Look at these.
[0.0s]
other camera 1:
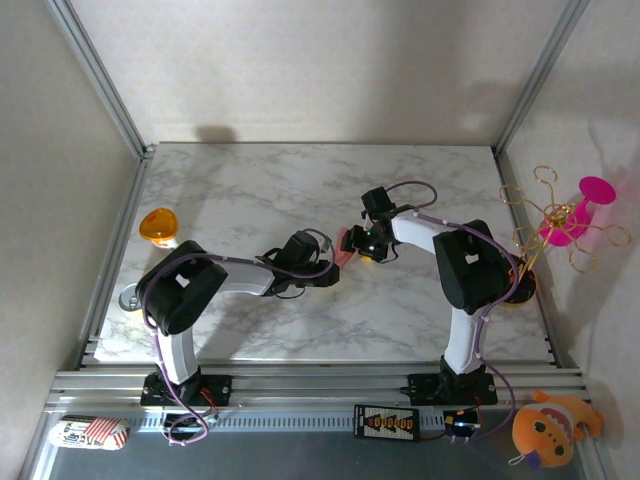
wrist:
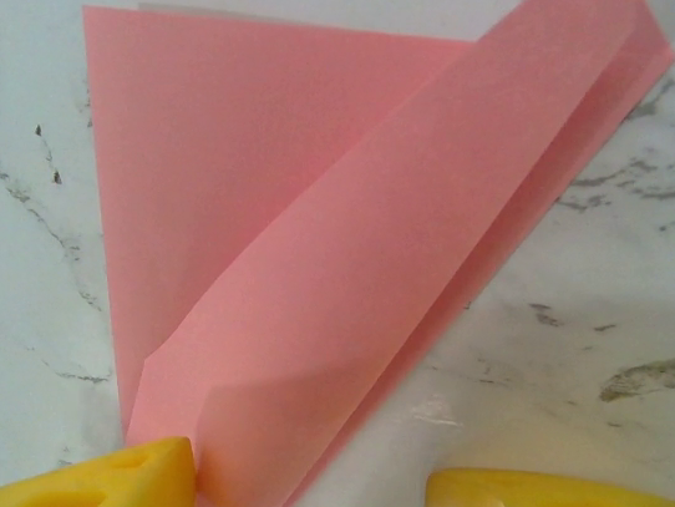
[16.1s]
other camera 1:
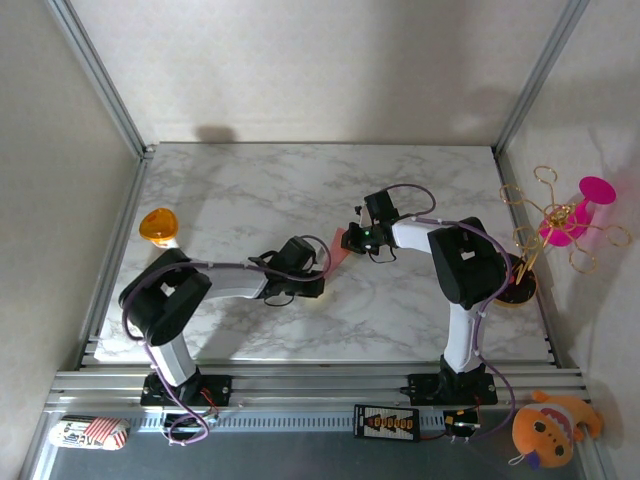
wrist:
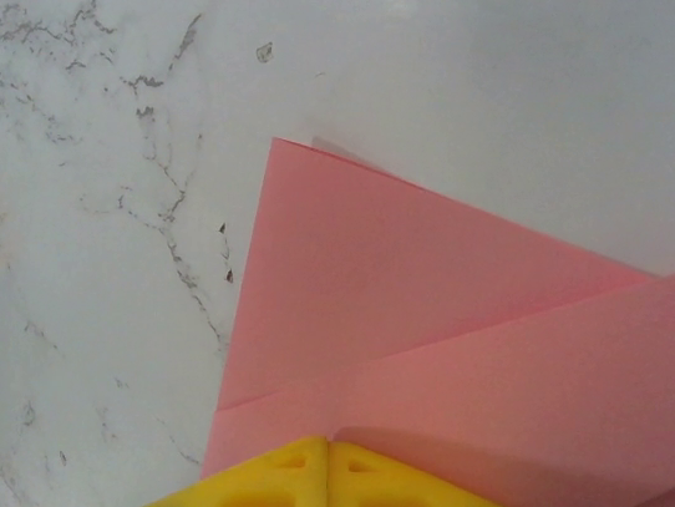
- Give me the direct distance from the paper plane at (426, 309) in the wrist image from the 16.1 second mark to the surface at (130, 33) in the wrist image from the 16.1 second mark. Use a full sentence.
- Taking depth into account, the paper plane at (426, 309) in the wrist image from the 16.1 second mark and the surface at (130, 33) in the wrist image from the 16.1 second mark are 9.5 centimeters apart.
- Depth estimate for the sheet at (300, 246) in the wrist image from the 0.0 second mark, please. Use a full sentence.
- The estimated depth of the sheet at (300, 246) in the wrist image from the 0.0 second mark from the camera is 8.2 centimeters.
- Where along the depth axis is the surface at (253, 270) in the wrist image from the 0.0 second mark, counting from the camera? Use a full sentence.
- The surface at (253, 270) in the wrist image from the 0.0 second mark is at a depth of 8.7 centimeters.
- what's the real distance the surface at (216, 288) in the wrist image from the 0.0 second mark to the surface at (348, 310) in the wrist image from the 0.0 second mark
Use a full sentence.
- The surface at (348, 310) in the wrist image from the 0.0 second mark lies at a distance from the surface at (216, 288) in the wrist image from the 0.0 second mark of about 2.7 centimeters.
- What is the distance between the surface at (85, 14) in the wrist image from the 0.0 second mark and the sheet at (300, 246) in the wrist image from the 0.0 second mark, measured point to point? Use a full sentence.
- The distance from the surface at (85, 14) in the wrist image from the 0.0 second mark to the sheet at (300, 246) in the wrist image from the 0.0 second mark is 5.8 centimeters.
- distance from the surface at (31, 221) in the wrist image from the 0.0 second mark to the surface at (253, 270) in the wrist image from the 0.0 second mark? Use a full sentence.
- Between the surface at (31, 221) in the wrist image from the 0.0 second mark and the surface at (253, 270) in the wrist image from the 0.0 second mark, the distance is 6.0 centimeters.
